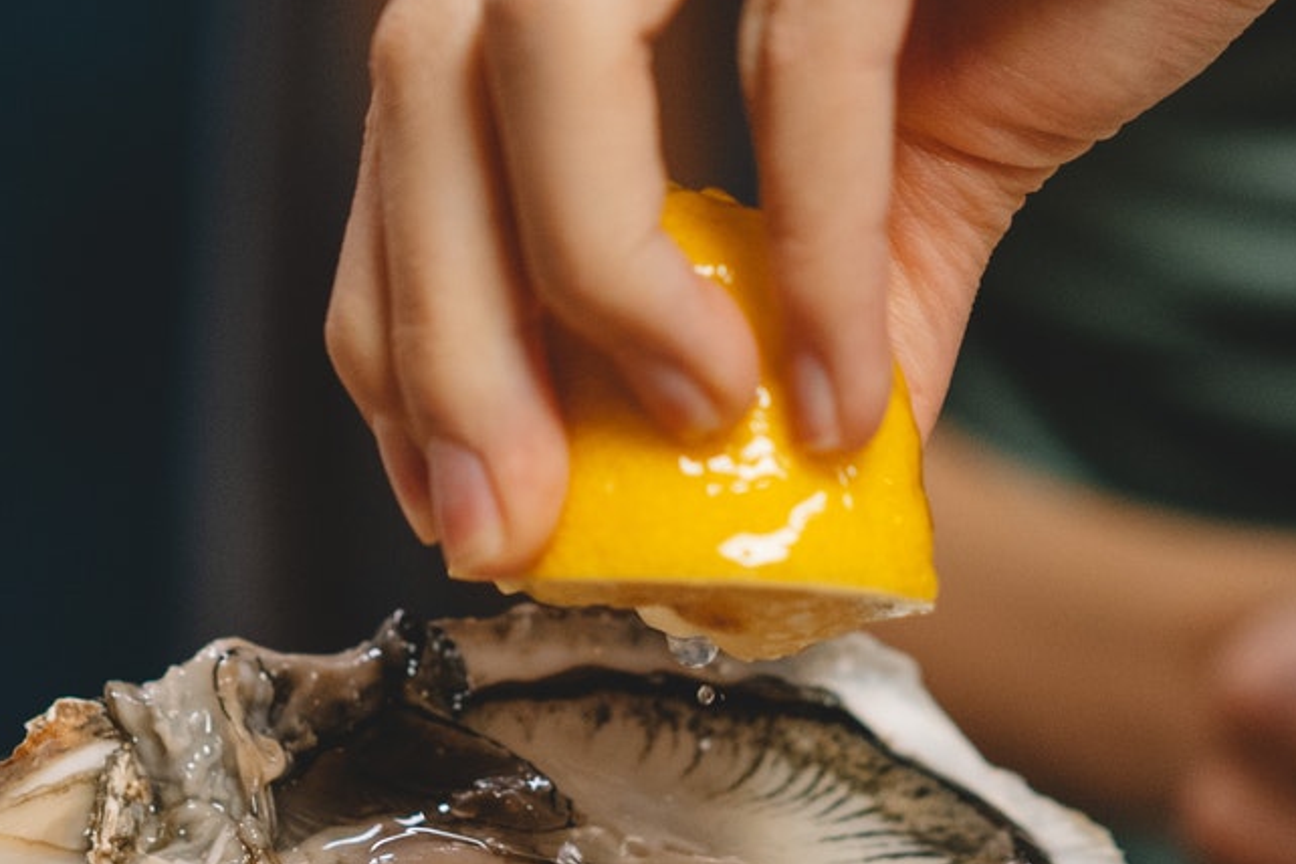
**Question:** If you measured straight from pixel (836,53) to the yellow lemon at (735,491) with a ruler, what would you get? Answer in centimeters. Roughly is fine.
**Answer:** About 4 centimetres

**Question:** Under 13 centimetres from the camera, the oyster at (428,842)?
**Answer:** No

**Question:** Which is farther out, pixel (1087,636) or pixel (836,53)?
**Answer:** Pixel (1087,636)

**Question:** how far apart pixel (1016,27) and the oyster at (428,842)
Answer in centimeters. Roughly is fine.
**Answer:** About 9 centimetres

**Question:** camera to pixel (1119,212) longer than camera to pixel (1016,27)?
**Answer:** Yes

**Question:** In this picture, how far from the camera is the yellow lemon at (735,491)? Answer in centimeters. Roughly is fine.
**Answer:** About 26 centimetres

**Question:** Report the point-to-point distance between pixel (1119,212) and pixel (1087,636). Answer in centimeters. Roughly is fine.
**Answer:** About 8 centimetres

